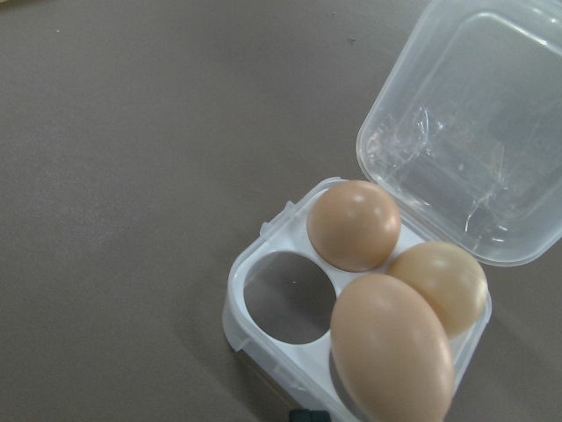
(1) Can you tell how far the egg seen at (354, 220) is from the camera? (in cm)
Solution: 17.6 cm
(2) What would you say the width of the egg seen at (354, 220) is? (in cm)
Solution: 4.0 cm
